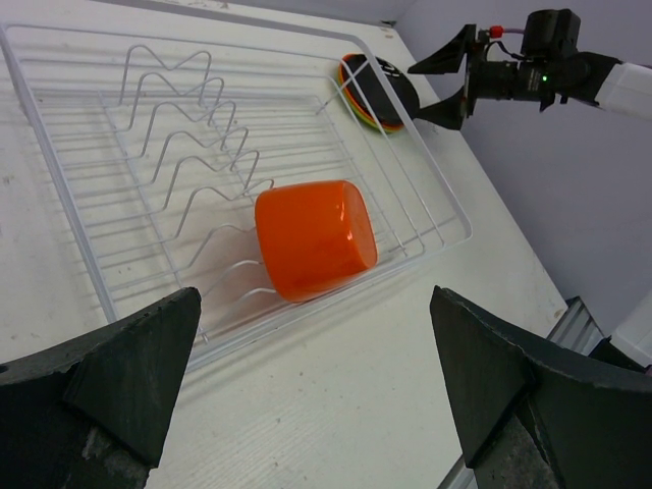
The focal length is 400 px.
(1) If the gripper travels 110 millimetres the way it's pointing, do its fingertips stop short of the point level with the orange cup?
Solution: yes
(2) If the robot picked up the rack at (214, 142), would it need to carry it left or right to reach the orange cup?
Solution: right
(3) Given the rack at (214, 142), is the orange cup down or up from it in the picture?
Solution: down
